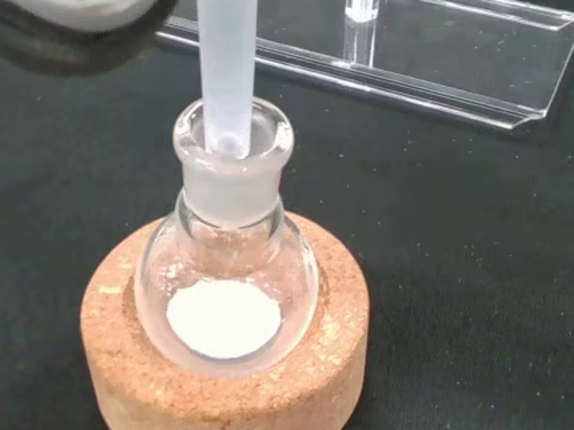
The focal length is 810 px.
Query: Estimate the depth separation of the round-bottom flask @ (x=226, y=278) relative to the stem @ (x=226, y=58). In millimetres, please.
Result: Roughly 46mm
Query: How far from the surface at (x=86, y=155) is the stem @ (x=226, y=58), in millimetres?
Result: Roughly 169mm
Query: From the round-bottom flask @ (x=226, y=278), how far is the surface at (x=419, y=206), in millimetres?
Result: Roughly 112mm
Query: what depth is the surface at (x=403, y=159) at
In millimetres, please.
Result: Roughly 322mm
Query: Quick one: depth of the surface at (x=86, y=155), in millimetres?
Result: Roughly 323mm
